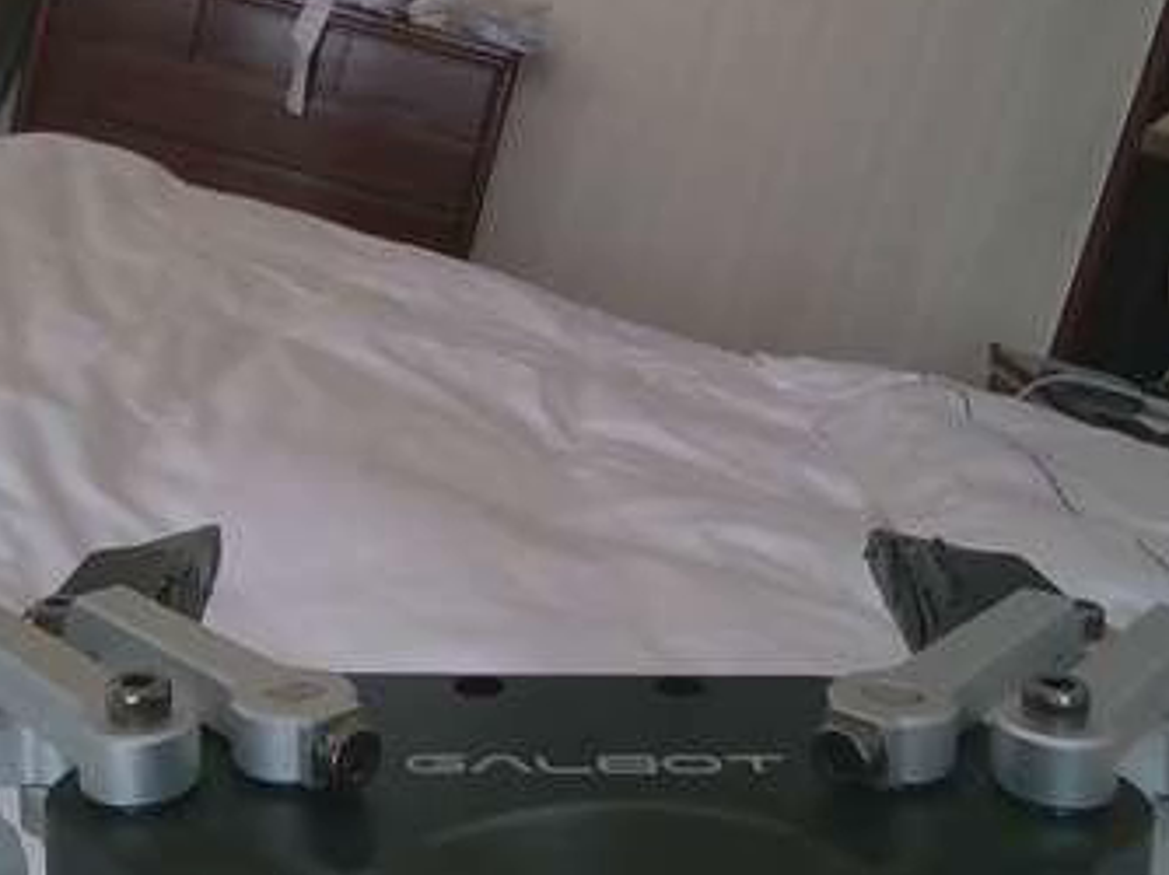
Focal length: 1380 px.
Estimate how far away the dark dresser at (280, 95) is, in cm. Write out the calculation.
Actual span ≈ 114.7 cm
Edge pixels: (36, 26), (494, 156)
Span in pixels = √((494 − 36)² + (156 − 26)²) = 476 px
Distance = focal length × actual span / span in pixels = 1380 × 114.7 / 476 = 332.5 cm
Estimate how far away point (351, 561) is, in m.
0.777
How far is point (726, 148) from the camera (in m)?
3.707
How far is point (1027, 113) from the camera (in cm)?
363.2
